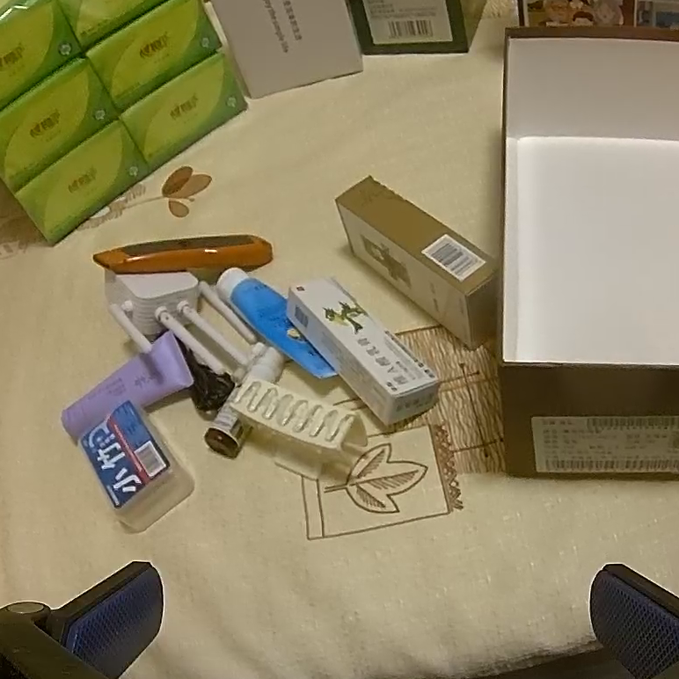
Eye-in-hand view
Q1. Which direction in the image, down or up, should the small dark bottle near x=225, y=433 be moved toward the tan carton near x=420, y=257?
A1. up

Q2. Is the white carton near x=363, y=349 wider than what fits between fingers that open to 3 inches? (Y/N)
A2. N

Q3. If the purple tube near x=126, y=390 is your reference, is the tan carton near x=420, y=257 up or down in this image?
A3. up

